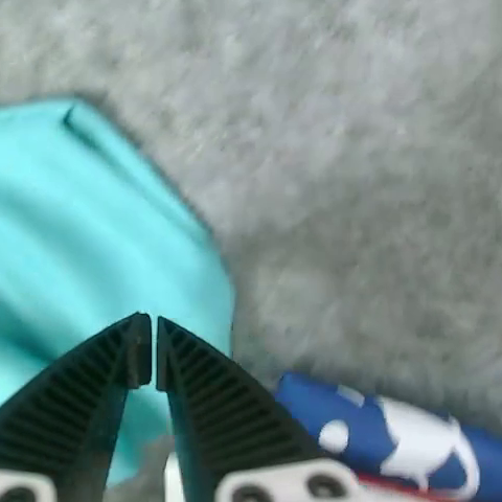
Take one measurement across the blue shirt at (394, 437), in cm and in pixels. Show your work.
Physical size ≈ 2.6 cm
Endpoints: (382, 478), (405, 404)
Size in pixels = sqrt((405 - 382)^2 + (478 - 404)^2) = 77 px
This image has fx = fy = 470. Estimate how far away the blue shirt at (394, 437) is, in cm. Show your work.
Distance = focal length * physical size / size in pixels = 470 * 2.6 / 77 = 15.9 cm
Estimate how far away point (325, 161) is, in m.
0.138
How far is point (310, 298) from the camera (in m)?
0.160
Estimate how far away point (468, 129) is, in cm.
13.3
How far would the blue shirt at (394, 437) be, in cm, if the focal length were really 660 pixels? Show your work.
Distance = focal length * physical size / size in pixels = 660 * 2.6 / 77 = 22.3 cm
